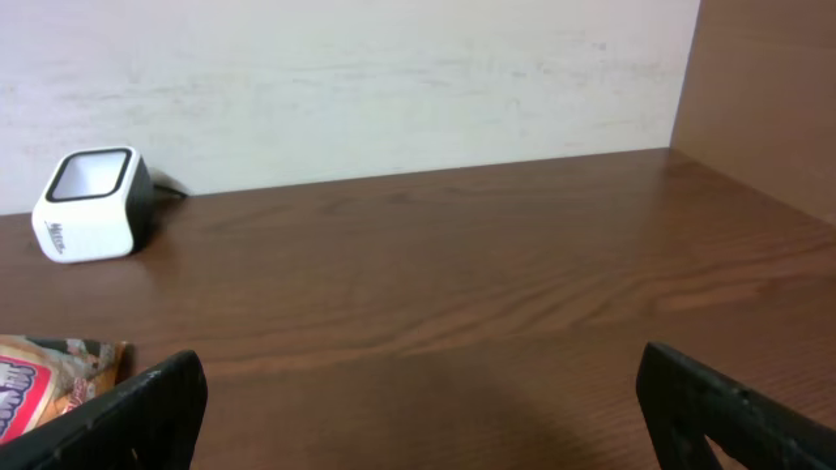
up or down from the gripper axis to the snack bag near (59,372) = down
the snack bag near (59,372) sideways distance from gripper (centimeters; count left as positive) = 22
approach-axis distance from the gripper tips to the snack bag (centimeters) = 13
